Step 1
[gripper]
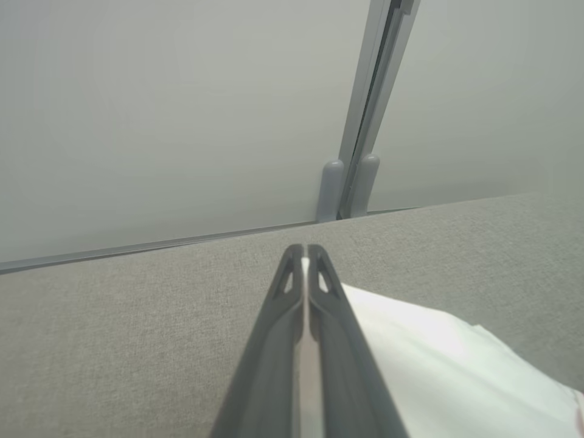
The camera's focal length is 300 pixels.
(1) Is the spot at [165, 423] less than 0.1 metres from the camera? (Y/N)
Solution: N
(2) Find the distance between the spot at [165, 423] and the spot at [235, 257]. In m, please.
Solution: 0.111 metres
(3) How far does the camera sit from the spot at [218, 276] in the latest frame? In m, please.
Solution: 0.210 metres
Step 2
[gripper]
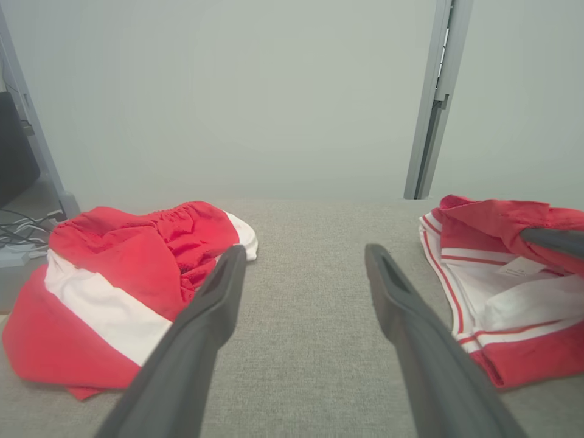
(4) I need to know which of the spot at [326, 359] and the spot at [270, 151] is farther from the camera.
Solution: the spot at [270, 151]
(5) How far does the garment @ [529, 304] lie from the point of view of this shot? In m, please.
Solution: 0.204 metres
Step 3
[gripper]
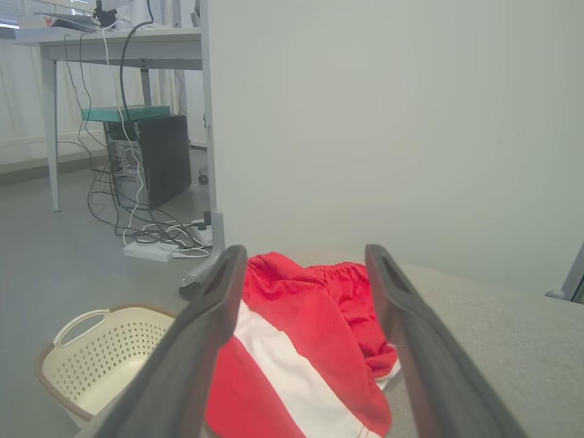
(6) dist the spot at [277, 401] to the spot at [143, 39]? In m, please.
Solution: 1.081 metres
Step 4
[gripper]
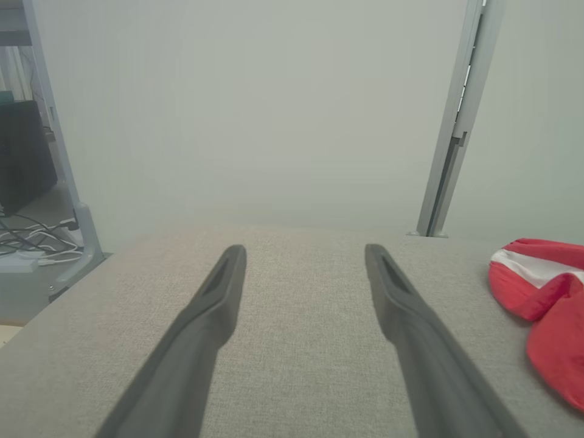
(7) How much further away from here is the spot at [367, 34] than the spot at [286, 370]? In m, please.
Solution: 0.394 metres
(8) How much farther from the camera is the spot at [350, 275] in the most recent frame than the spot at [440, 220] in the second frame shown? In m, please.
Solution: 0.049 metres
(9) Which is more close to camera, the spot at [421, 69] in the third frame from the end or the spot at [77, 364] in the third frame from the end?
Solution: the spot at [77, 364] in the third frame from the end
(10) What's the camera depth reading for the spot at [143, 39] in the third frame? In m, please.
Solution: 0.932 metres
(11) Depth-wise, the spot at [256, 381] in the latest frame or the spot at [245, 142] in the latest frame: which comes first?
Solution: the spot at [256, 381] in the latest frame
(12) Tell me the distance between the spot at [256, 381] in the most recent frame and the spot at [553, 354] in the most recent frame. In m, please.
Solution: 0.234 metres
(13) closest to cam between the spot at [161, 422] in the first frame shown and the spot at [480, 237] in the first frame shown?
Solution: the spot at [161, 422] in the first frame shown
